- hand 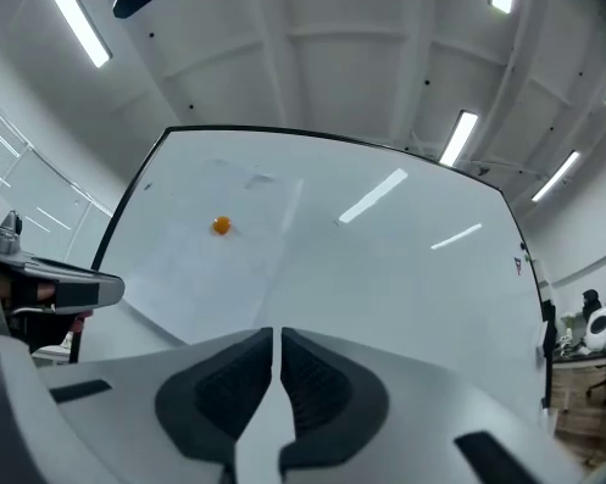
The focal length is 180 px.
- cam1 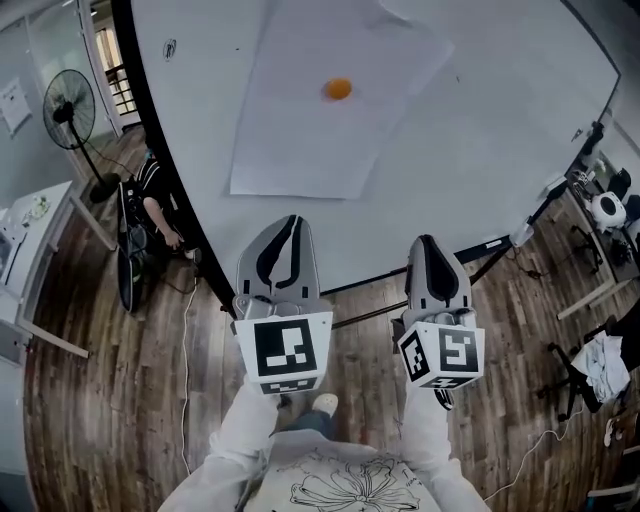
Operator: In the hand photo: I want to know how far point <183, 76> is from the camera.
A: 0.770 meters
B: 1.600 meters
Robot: B: 1.600 meters
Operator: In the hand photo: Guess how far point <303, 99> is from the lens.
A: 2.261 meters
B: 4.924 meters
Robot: A: 2.261 meters
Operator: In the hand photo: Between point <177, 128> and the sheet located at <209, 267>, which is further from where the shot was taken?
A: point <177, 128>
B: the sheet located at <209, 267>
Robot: A: point <177, 128>
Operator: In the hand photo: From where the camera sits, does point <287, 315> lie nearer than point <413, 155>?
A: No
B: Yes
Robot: B: Yes
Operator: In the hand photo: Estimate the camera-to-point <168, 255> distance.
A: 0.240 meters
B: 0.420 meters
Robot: A: 0.240 meters
